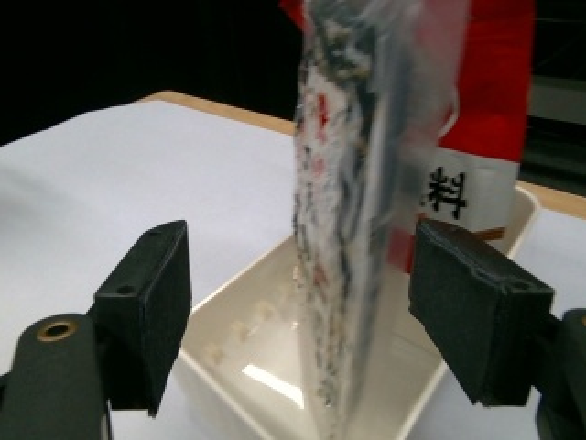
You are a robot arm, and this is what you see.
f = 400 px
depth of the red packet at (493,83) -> It's roughly 0.188 metres from the lens.
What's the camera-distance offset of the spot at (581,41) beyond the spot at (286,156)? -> Close to 1.046 metres.
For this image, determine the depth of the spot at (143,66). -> Approximately 1.333 metres.
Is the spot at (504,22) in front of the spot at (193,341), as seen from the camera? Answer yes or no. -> yes
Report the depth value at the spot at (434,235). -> The camera is 0.093 metres from the spot at (434,235).
